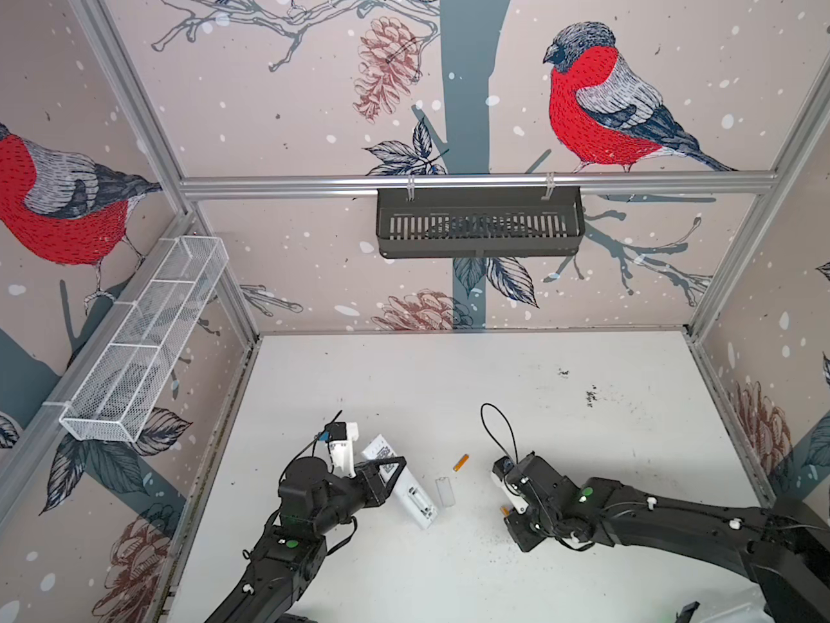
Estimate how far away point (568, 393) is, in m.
1.12
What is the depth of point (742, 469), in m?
0.98
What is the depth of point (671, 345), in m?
1.22
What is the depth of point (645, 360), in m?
1.19
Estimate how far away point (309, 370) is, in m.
1.19
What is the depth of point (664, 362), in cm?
118.3
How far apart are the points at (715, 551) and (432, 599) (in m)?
0.50
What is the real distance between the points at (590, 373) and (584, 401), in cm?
9.4
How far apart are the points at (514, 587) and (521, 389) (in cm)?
45.3
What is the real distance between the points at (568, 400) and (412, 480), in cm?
46.4
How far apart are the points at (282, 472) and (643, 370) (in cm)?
89.4
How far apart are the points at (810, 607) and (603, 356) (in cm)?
81.9
